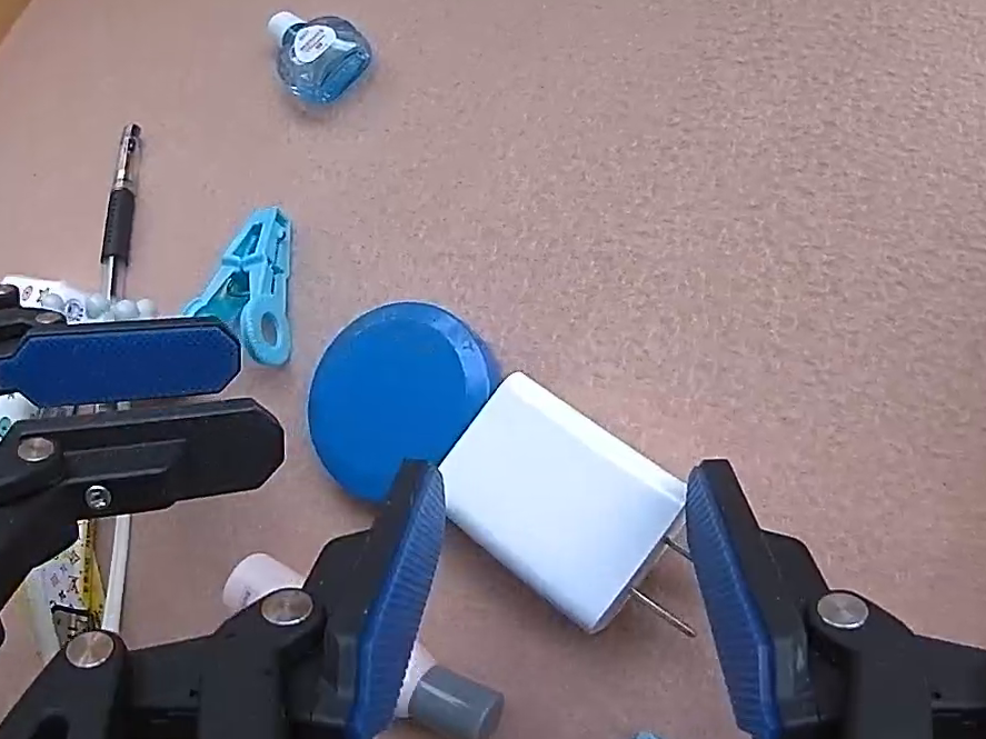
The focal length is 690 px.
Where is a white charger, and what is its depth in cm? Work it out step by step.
Position in the image: (574, 510)
Endpoints: (536, 591), (636, 450)
Size in pixels = √((636 - 536)² + (591 - 450)²) = 173 px
Actual size ≈ 3.4 cm
Distance = focal length × actual size / size in pixels = 690 × 3.4 / 173 = 13.6 cm
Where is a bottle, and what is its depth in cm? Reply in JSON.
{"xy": [321, 59], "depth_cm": 20.3}
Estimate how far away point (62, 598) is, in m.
0.161
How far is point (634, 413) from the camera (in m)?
0.154
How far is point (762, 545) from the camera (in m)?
0.088
